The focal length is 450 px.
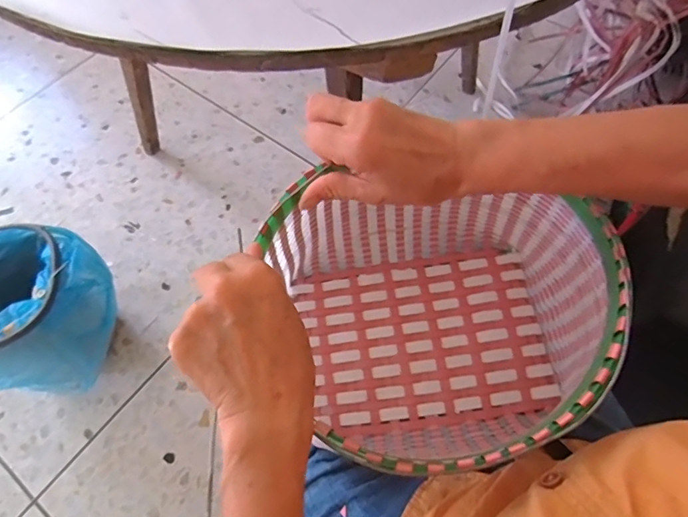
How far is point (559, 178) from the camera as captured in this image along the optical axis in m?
0.289

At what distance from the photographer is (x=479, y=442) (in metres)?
0.414

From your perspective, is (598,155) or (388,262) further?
(388,262)

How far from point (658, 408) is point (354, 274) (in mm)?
519

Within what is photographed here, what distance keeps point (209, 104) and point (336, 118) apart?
105.1 centimetres

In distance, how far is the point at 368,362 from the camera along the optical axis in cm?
48.0

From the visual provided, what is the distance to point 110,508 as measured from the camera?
0.793 m

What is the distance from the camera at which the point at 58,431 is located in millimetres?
853

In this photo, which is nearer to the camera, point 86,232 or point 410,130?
point 410,130

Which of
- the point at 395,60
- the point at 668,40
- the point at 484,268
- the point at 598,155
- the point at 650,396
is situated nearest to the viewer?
the point at 598,155

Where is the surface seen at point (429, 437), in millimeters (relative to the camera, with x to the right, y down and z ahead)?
(84, 177, 440)

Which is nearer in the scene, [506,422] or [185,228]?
[506,422]

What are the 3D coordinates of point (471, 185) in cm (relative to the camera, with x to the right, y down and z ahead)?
(8.8, -5.0, 30.6)

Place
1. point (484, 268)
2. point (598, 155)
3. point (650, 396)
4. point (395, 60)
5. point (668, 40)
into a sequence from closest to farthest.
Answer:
point (598, 155) < point (395, 60) < point (484, 268) < point (650, 396) < point (668, 40)

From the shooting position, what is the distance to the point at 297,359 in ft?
0.850

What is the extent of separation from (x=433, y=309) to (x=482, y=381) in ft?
0.298

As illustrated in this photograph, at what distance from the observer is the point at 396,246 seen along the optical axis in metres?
0.515

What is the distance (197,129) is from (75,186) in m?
0.334

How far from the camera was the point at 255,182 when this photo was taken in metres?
1.106

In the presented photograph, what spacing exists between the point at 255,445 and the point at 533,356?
0.333 meters

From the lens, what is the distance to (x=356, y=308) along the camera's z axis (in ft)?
1.654

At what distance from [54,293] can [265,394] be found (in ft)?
2.020

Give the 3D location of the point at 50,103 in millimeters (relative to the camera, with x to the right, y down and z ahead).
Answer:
(-816, -431, 1241)
